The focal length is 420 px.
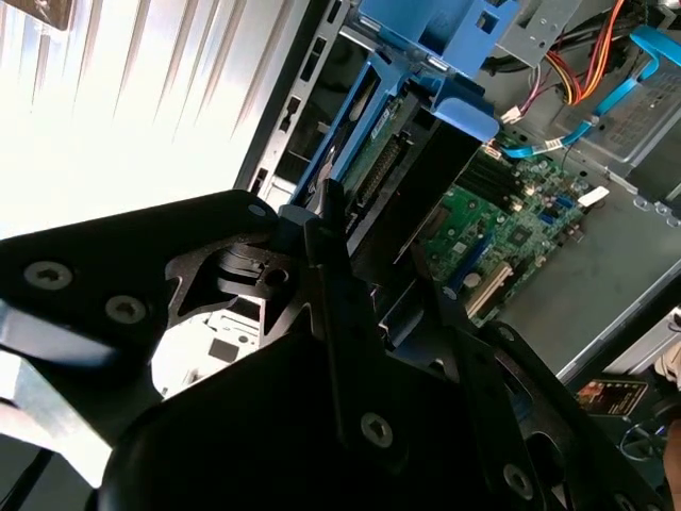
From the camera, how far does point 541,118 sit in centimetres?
43.1

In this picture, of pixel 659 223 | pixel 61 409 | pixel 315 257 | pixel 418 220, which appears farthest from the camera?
pixel 659 223

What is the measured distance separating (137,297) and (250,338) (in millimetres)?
303

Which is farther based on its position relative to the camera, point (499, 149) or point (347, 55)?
point (499, 149)

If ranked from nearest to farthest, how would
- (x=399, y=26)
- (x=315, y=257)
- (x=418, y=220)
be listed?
(x=315, y=257)
(x=418, y=220)
(x=399, y=26)

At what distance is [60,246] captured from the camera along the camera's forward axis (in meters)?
0.07

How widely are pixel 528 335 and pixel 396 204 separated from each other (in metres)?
0.42

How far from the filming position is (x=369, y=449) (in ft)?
0.21

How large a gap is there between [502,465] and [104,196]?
0.52 m

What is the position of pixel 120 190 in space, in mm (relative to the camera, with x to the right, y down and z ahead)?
(-253, -73, 484)

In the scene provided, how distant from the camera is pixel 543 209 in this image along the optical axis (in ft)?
1.54

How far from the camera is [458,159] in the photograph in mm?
126

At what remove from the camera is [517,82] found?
1.355 ft

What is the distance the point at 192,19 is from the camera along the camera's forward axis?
0.40 metres

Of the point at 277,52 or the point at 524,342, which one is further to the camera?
the point at 277,52

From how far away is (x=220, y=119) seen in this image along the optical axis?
17.45 inches

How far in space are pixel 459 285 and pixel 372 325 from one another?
44.9 centimetres

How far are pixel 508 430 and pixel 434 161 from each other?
77 millimetres

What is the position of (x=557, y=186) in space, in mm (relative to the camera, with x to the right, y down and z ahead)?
(237, -73, 456)

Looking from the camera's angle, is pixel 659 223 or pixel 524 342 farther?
pixel 659 223

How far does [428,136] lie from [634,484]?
0.10 metres

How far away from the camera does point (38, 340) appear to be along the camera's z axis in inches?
2.50

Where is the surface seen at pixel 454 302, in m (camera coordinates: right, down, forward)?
(0.034, 0.014, 0.123)
